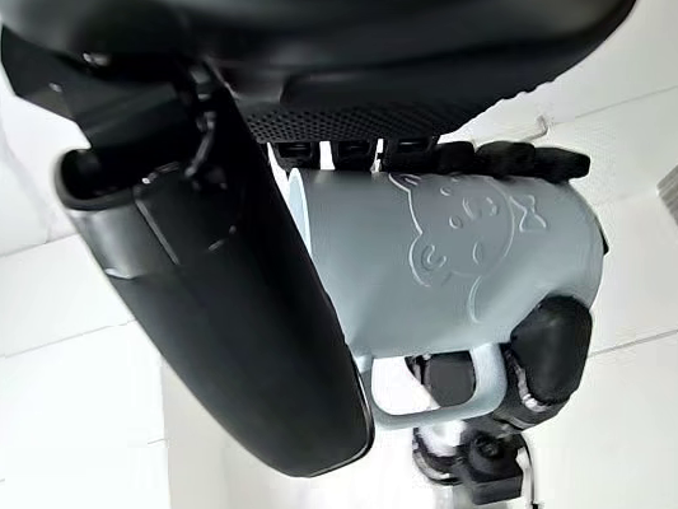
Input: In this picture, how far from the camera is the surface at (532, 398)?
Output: The camera is 15.5 cm from the surface at (532, 398).
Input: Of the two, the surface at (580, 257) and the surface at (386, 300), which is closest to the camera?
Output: The surface at (386, 300), it seems.
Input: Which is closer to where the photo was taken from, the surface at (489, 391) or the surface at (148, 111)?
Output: I'd say the surface at (148, 111).
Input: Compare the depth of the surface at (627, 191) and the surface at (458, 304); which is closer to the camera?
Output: It's the surface at (458, 304).
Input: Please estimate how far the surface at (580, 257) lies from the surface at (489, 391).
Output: They're about 6.1 cm apart.
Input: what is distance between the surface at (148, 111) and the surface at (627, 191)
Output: 107.0 cm or so.
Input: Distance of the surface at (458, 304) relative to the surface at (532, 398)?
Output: I'd say 5.9 cm.
